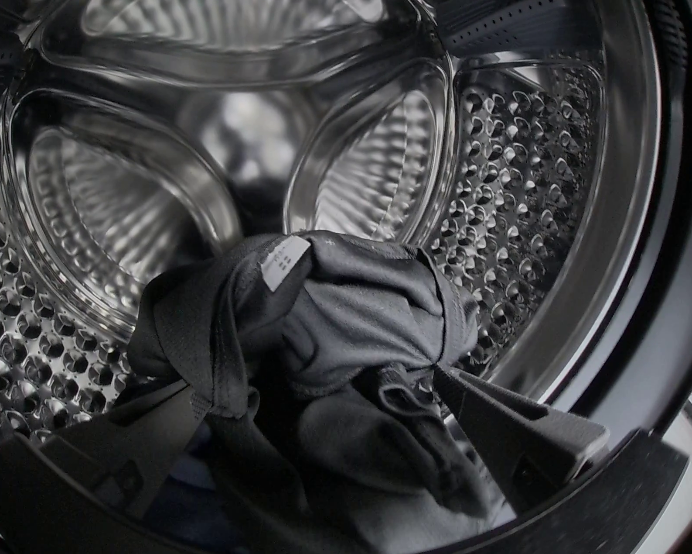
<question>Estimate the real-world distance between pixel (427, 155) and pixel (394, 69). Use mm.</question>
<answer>129 mm</answer>
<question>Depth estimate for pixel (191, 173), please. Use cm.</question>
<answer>13.6 cm</answer>
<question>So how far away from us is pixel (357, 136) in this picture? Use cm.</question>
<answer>19.2 cm</answer>
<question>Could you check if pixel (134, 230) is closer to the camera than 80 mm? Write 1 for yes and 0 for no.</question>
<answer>0</answer>
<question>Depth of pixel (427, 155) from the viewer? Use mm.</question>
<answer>277 mm</answer>
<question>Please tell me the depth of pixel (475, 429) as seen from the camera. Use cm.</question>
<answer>7.2 cm</answer>
